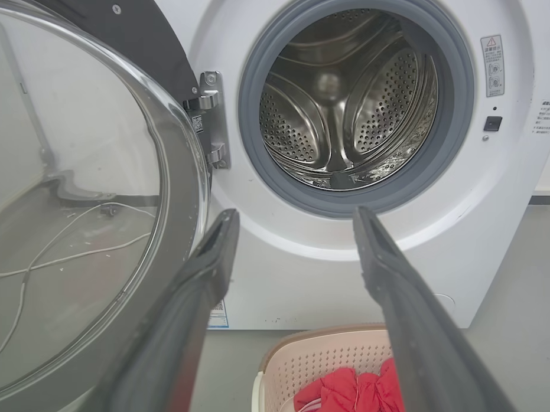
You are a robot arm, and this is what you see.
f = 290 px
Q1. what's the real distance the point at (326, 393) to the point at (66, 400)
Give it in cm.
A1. 38.1 cm

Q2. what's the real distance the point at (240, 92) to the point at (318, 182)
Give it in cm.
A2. 21.3 cm

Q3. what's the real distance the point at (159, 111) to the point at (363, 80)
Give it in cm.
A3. 64.6 cm

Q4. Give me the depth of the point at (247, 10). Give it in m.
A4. 0.364 m

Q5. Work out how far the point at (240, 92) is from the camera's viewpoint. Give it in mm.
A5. 413 mm

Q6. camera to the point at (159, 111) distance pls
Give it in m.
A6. 0.250 m

